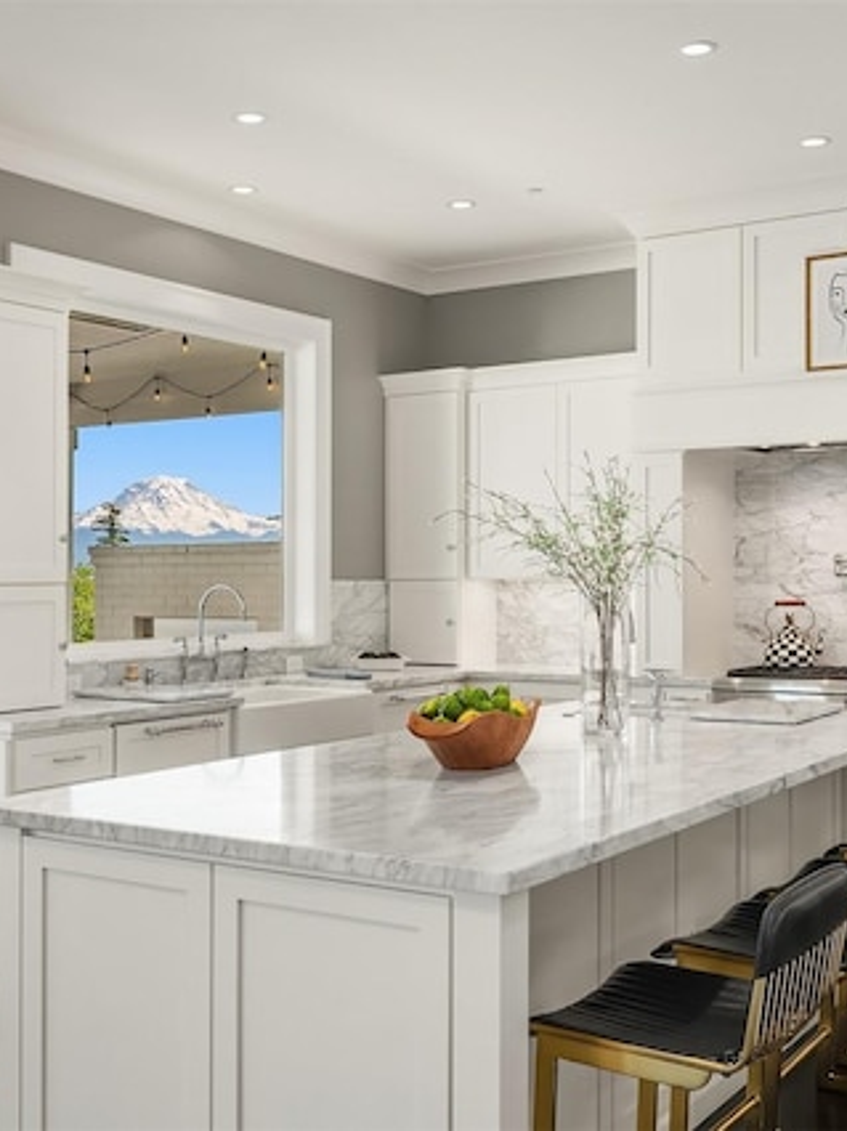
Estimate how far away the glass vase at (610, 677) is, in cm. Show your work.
Endpoints: (609, 614), (602, 733)
Actual size ≈ 32.5 cm
Size in pixels = √((609 − 602)² + (733 − 614)²) = 119 px
Focal length ≈ 1440 px
Depth = focal length × actual size ÷ size in pixels = 1440 × 32.5 ÷ 119 = 393.3 cm
